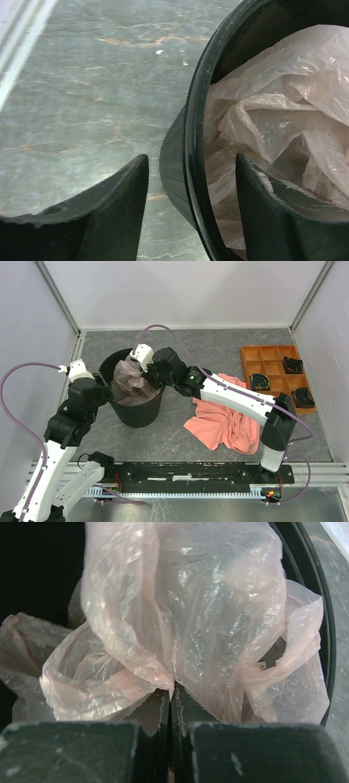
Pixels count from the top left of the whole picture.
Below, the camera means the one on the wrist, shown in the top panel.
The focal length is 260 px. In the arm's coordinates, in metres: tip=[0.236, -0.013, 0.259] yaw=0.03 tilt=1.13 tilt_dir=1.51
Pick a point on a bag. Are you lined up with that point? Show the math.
Bag: pixel (325, 74)
Going straight down, the gripper lands at: (191, 160)
Offset right in the picture ≈ 0.093 m
Offset up in the picture ≈ 0.059 m
Picture right, in the arm's axes = (cos(yaw), sin(yaw)) = (cos(0.03), sin(0.03)) = (1.000, 0.030)
Picture up, in the arm's axes = (-sin(yaw), cos(yaw)) = (-0.030, 1.000)
Move = offset right · picture right + offset up · picture up = 0.093 · (1.000, 0.030) + 0.059 · (-0.030, 1.000) = (0.091, 0.062) m
Target = tip + move = (0.236, -0.013) + (0.091, 0.062) = (0.327, 0.049) m
Distance to move = √(0.091² + 0.062²) = 0.110 m
Lined up (within 0.02 m)? 0.110 ≥ 0.02, so no
